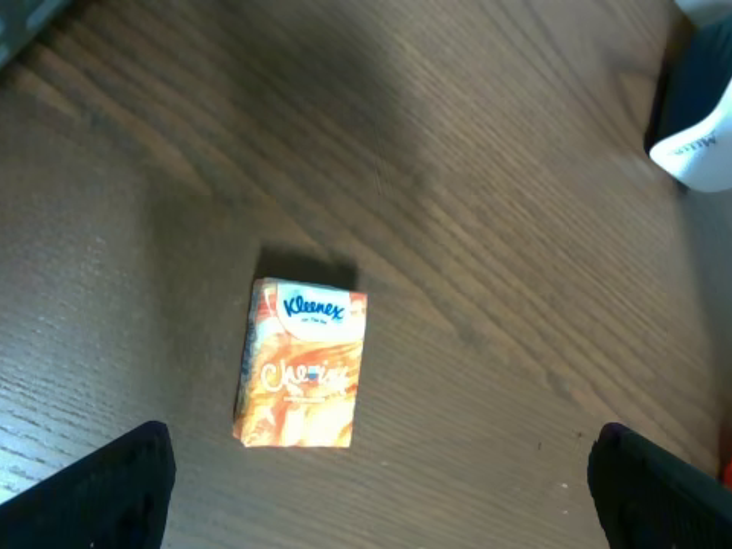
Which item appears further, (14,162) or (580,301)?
(580,301)

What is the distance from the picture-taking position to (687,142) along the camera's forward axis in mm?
362

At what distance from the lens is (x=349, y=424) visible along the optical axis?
0.772 feet

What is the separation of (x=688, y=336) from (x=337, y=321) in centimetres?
33.1

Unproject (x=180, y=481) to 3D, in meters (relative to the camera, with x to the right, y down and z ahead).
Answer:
(-0.085, 0.095, 0.228)

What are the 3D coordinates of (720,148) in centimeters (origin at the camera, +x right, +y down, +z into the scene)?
(26.2, -9.3, 35.6)

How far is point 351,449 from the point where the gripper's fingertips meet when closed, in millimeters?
181

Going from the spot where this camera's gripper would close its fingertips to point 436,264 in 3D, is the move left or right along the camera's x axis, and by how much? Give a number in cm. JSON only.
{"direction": "right", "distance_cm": 4.1}

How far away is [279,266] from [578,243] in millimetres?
219

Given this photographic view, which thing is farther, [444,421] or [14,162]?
[444,421]

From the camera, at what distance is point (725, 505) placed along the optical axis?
0.207 ft

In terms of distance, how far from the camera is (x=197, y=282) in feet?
0.770

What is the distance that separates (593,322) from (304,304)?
0.232 meters

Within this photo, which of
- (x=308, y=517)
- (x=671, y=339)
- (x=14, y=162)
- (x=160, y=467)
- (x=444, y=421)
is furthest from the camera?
(x=671, y=339)

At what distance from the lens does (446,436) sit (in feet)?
0.960

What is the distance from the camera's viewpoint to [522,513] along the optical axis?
31.6cm

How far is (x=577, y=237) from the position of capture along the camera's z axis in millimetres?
349

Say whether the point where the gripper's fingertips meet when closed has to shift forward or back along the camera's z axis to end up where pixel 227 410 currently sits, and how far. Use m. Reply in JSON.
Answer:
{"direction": "forward", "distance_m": 0.143}

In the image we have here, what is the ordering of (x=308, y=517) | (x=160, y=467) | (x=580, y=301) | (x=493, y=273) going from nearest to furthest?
(x=160, y=467)
(x=308, y=517)
(x=493, y=273)
(x=580, y=301)

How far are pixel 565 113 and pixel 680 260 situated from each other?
167 mm

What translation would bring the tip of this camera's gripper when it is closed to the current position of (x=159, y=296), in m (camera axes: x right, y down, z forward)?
(-0.095, -0.024, 0.132)

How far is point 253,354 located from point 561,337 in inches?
8.65

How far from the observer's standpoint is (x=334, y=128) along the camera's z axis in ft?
0.882

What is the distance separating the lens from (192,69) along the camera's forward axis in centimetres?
23.7

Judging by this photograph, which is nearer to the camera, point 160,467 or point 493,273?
point 160,467

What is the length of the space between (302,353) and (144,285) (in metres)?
0.077

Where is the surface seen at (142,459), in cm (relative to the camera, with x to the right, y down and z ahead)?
(-4.0, 3.3, 8.8)
